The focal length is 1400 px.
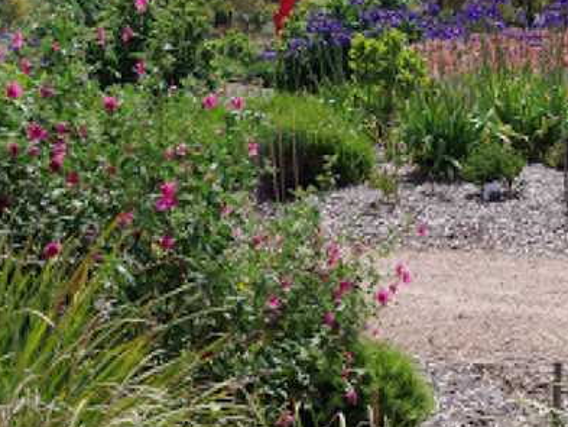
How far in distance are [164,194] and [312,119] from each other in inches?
235

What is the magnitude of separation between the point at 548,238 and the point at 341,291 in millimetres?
4016

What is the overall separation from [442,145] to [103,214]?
18.8 feet

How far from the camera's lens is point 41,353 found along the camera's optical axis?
359 cm

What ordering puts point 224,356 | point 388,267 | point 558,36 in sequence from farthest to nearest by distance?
1. point 558,36
2. point 388,267
3. point 224,356

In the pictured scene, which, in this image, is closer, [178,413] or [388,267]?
[178,413]

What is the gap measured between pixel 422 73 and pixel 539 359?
19.8 feet

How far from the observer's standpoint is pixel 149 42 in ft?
18.1

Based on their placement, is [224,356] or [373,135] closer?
[224,356]

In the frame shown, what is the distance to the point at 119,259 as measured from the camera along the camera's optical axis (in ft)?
14.0

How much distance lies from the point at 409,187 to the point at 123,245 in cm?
548

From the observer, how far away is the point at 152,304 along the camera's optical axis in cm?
406

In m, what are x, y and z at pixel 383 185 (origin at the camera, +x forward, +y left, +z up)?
(9.36, -0.67, 0.18)

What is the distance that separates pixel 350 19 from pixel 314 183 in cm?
649

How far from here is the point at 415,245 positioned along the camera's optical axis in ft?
27.7

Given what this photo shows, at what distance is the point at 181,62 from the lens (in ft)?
35.8

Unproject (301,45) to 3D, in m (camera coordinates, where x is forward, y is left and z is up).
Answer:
(14.62, -0.18, 1.76)

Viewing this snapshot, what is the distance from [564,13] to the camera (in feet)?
48.4

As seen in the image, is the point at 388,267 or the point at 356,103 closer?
the point at 388,267

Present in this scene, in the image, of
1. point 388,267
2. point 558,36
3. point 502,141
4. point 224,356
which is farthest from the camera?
point 558,36

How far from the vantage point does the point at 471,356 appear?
587 centimetres

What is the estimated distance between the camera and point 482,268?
25.5ft

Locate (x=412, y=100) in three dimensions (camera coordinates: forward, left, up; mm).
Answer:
(10639, -984, 862)
